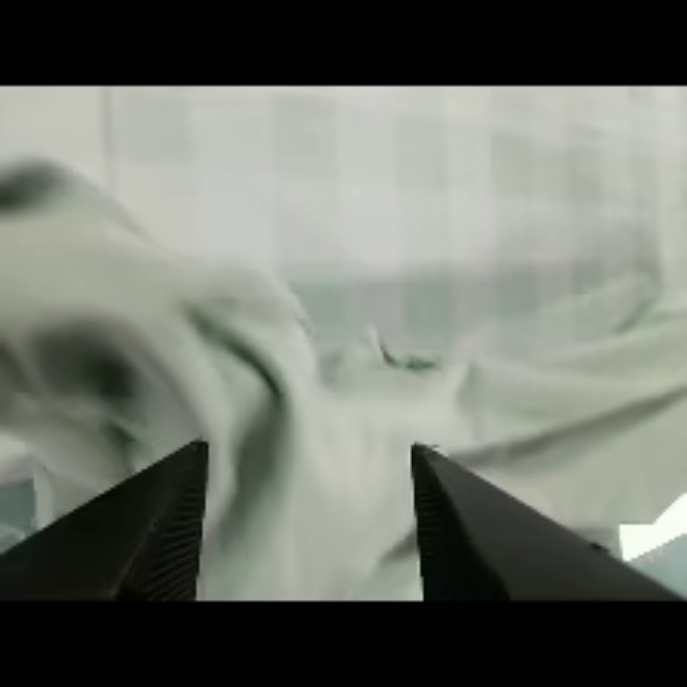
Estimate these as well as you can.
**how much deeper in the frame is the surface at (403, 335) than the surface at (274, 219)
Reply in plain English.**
The additional distance from the camera to the surface at (403, 335), beyond the surface at (274, 219), is 5.0 cm.

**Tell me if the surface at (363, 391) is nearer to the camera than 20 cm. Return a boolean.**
false

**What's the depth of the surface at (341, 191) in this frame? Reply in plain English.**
The estimated depth of the surface at (341, 191) from the camera is 35.8 cm.

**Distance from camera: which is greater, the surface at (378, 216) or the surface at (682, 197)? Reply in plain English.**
Looking at the surface at (378, 216) and the surface at (682, 197), the one further back is the surface at (682, 197).

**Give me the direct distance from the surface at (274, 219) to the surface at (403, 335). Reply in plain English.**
The 3D distance between the surface at (274, 219) and the surface at (403, 335) comes to 9.6 cm.

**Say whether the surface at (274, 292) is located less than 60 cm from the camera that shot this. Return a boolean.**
true

